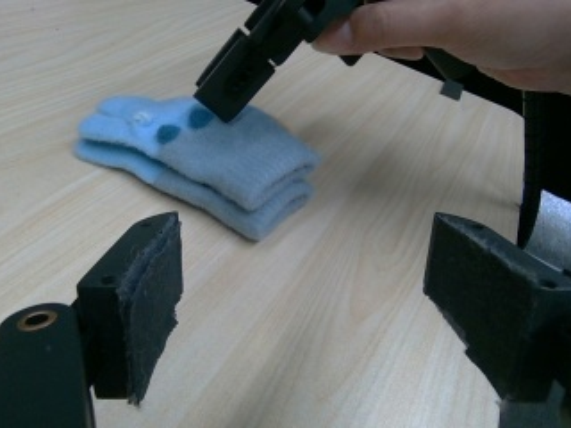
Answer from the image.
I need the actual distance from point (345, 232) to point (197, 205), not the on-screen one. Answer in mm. 84 millimetres.
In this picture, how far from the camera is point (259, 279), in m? 0.186 metres.
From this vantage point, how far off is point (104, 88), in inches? 10.8 inches.
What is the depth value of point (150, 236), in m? 0.086 metres.
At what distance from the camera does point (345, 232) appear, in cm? 22.3 centimetres.
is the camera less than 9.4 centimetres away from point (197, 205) No.
